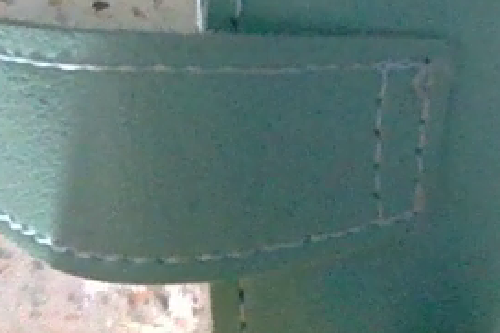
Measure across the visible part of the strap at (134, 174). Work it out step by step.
Physical span: about 2.1 cm
Edges: (128, 280), (143, 34)
Span in pixels = sqrt((143 - 128)^2 + (280 - 34)^2) = 246 px
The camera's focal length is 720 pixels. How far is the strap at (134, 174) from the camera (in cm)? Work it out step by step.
Depth = focal length * physical span / span in pixels = 720 * 2.1 / 246 = 6.1 cm
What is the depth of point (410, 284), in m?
0.080
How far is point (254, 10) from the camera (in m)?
0.068
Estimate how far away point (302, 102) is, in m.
0.064
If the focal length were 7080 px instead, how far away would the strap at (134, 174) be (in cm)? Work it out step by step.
Depth = focal length * physical span / span in pixels = 7080 * 2.1 / 246 = 60.4 cm
